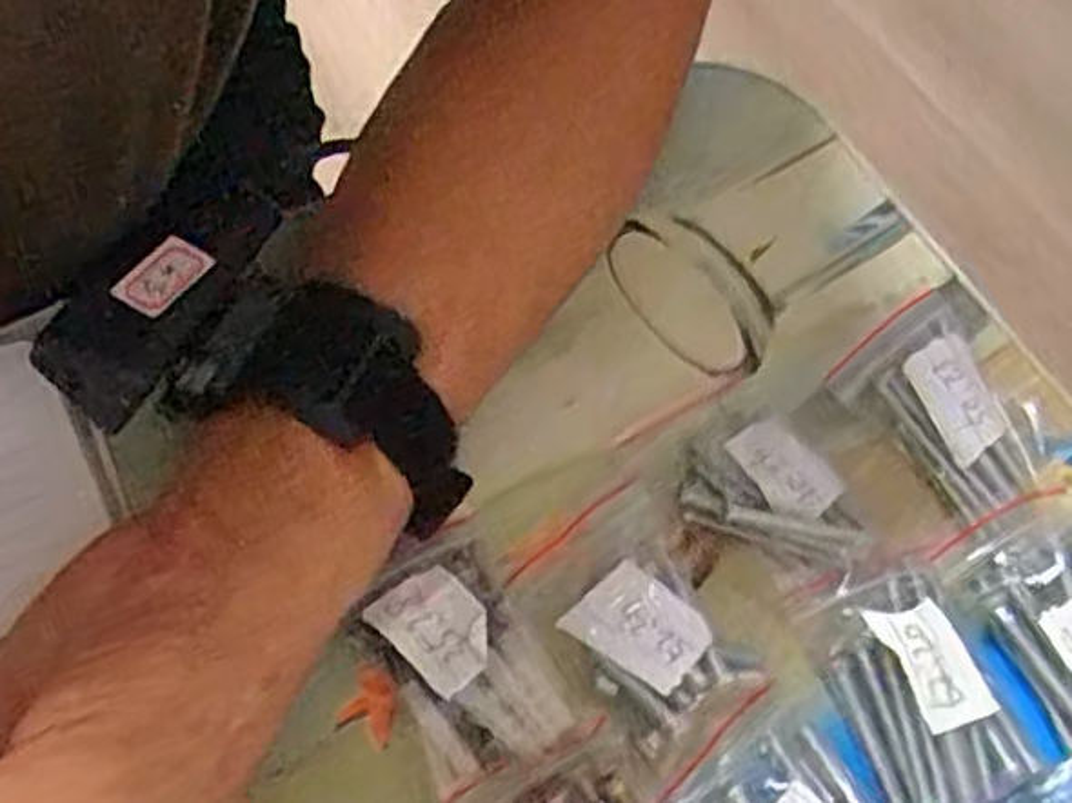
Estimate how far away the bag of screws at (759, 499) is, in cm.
29.6
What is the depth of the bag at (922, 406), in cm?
30.8
